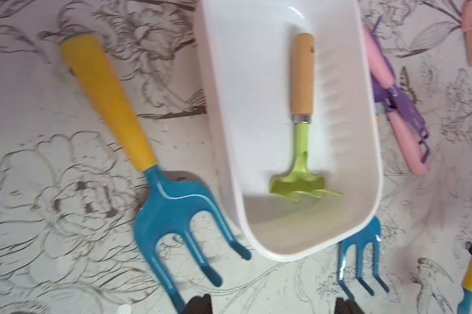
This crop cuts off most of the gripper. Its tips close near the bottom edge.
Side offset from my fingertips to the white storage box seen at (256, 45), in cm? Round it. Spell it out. Two centimetres left.
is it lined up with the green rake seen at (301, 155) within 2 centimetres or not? No.
